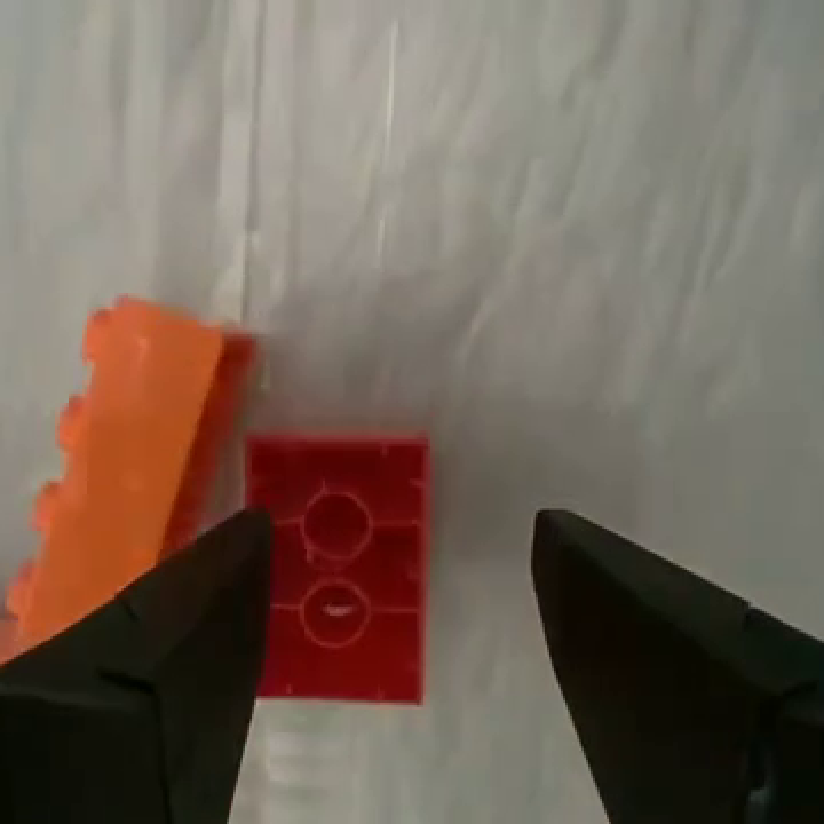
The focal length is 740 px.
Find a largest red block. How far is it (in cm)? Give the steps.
Pixel: (339, 488)
Opposite edges: (337, 438), (337, 696)
Apparent size = 696 - 438 = 258 px
Physical size ~ 4.6 cm
Distance from the camera = focal length * physical size / apparent size = 740 * 4.6 / 258 = 13.2 cm
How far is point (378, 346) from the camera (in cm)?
15.4
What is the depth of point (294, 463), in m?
0.130
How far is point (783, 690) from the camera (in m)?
0.058
